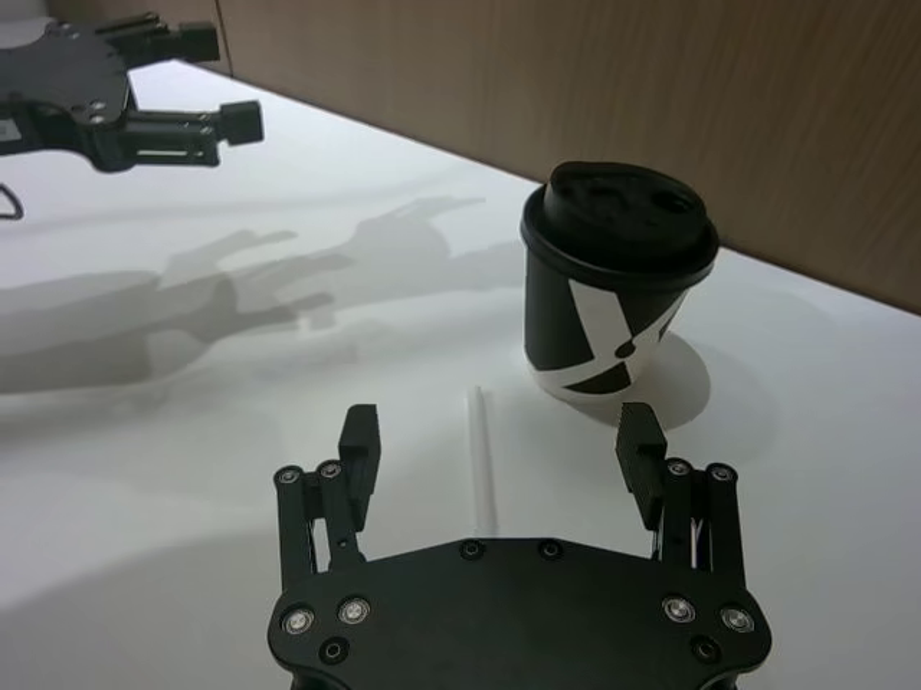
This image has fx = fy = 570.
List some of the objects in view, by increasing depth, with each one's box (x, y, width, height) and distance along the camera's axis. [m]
1. black paper coffee cup: [521, 162, 199, 240], 0.237 m
2. white straw: [468, 387, 30, 151], 0.256 m

